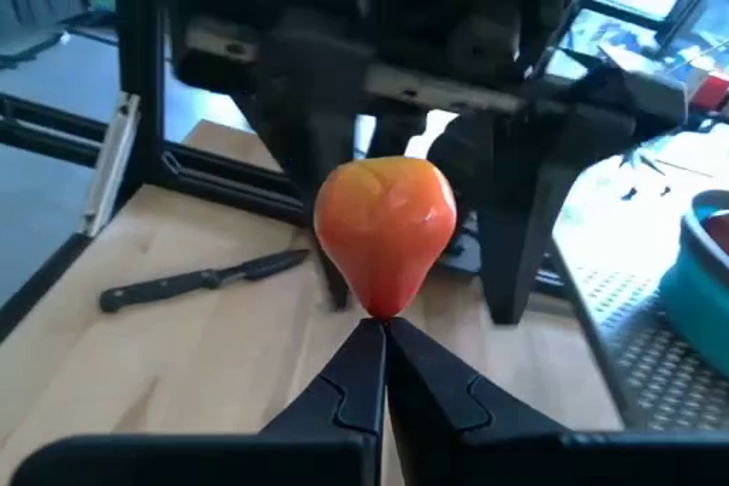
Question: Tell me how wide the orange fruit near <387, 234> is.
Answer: 3.0 cm wide.

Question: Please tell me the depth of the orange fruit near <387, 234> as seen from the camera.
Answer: 9.3 cm, roughly.

